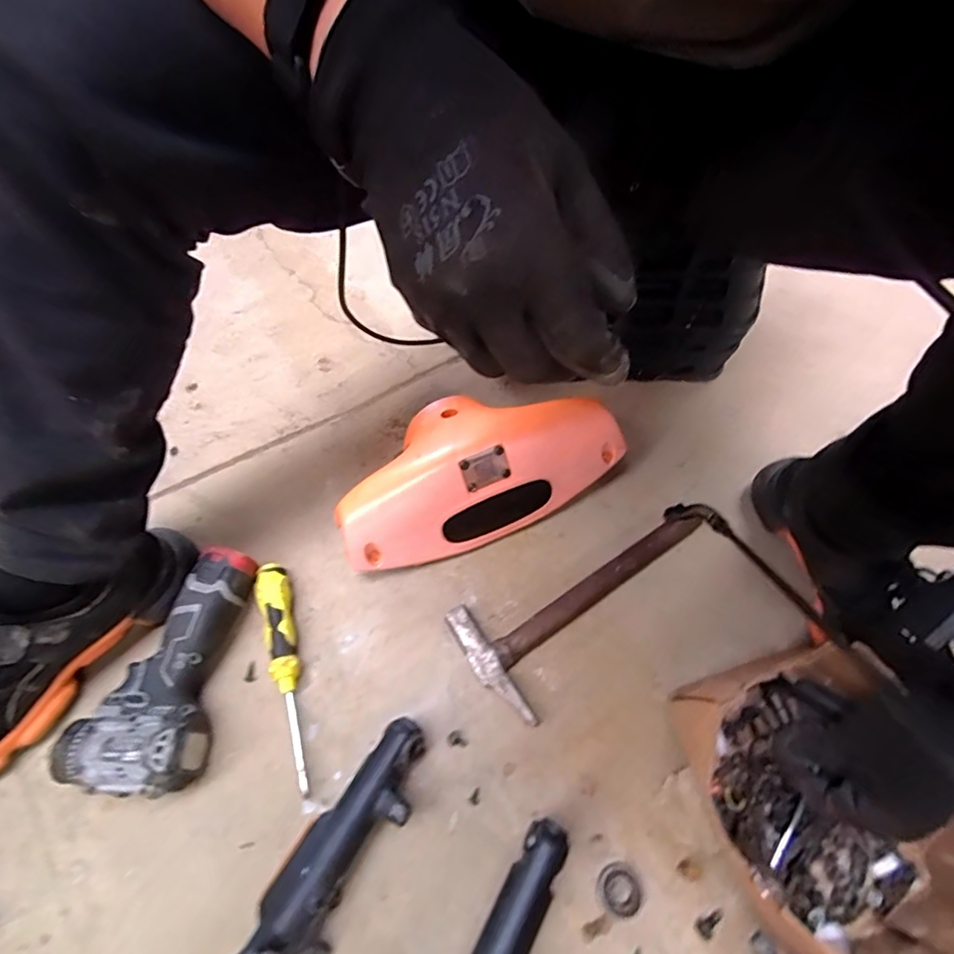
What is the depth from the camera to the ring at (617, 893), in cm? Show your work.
Edge pixels: (620, 861), (620, 918)
Real size parallel to the image plane ~ 4.4 cm
Size in pixels = 918 - 861 = 57 px
Focal length ~ 510 px
Depth = focal length * real size / size in pixels = 510 * 4.4 / 57 = 39.4 cm
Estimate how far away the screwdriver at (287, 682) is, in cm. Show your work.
Edge pixels: (277, 563), (302, 797)
Real size parallel to the image plane ~ 21.4 cm
Size in pixels = sqrt((302 - 277)**2 + (797 - 563)**2) = 235 px
Depth = focal length * real size / size in pixels = 510 * 21.4 / 235 = 46.4 cm
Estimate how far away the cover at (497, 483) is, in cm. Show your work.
Edge pixels: (340, 530), (608, 409)
Real size parallel to the image plane ~ 30.6 cm
Size in pixels = sqrt((608 - 340)**2 + (530 - 409)**2) = 294 px
Depth = focal length * real size / size in pixels = 510 * 30.6 / 294 = 53.1 cm
